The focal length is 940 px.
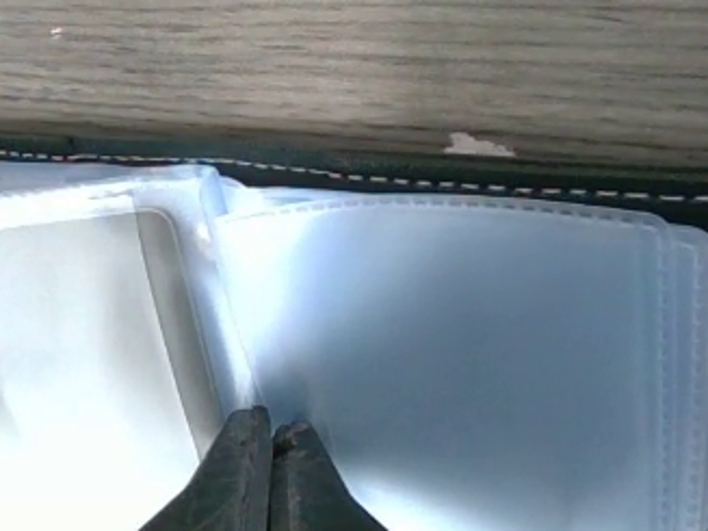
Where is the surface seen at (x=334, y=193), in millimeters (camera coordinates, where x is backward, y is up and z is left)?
(-121, 9, 3)

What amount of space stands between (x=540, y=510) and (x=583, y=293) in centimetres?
3.2

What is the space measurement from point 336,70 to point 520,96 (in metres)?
0.023

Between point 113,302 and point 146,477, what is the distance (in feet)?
0.101

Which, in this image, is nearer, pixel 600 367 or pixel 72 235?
pixel 600 367

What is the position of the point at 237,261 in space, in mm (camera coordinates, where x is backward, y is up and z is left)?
(-131, 0, 17)

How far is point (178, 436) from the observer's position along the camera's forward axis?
143 mm

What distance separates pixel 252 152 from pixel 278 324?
2.4 cm

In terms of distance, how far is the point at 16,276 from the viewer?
0.440 ft

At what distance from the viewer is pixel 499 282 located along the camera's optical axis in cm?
11.2

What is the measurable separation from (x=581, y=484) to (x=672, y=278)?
3.0cm

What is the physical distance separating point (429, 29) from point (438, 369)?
0.042 meters

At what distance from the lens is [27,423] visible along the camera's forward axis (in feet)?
0.469

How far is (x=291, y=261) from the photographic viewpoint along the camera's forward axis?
12.6 cm

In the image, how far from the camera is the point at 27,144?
14.5cm

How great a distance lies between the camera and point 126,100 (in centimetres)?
13.3

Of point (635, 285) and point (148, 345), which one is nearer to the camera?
point (635, 285)

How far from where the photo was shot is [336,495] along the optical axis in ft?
0.342

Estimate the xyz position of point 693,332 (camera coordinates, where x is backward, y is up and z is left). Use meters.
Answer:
(-0.103, -0.007, -0.037)

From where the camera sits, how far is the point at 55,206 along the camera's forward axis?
0.131 meters
